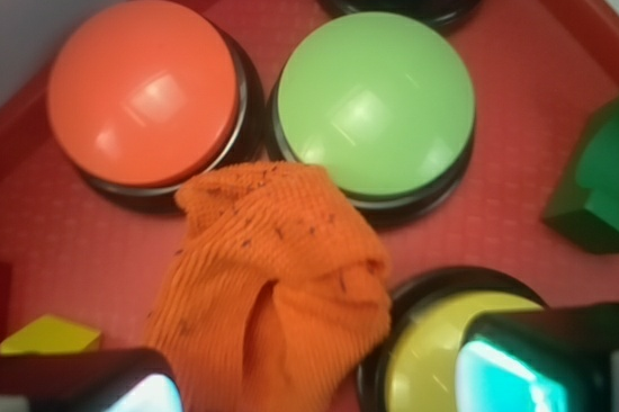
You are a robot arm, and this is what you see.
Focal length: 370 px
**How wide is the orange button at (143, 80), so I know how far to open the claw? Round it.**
Roughly 8 cm

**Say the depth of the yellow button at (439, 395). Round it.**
Roughly 12 cm

